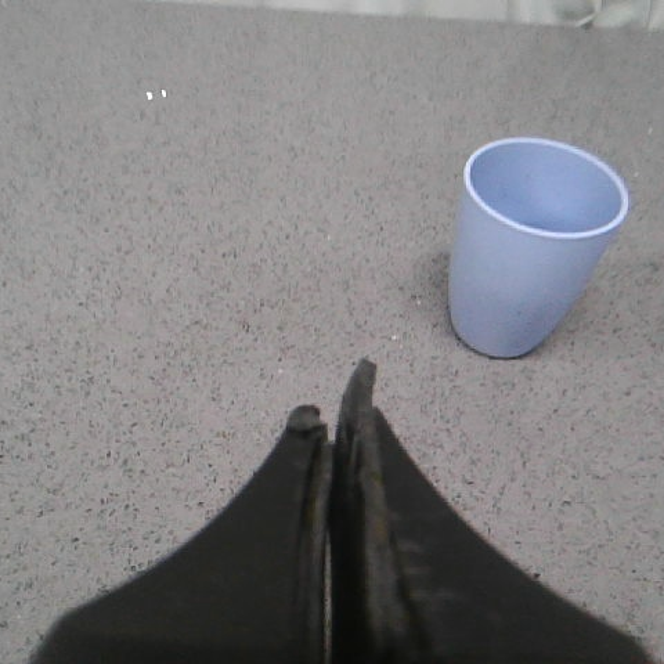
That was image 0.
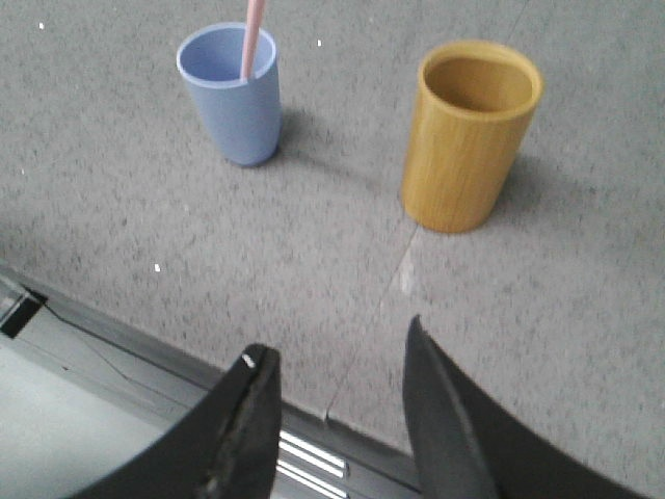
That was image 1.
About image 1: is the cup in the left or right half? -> left
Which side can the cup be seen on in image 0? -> right
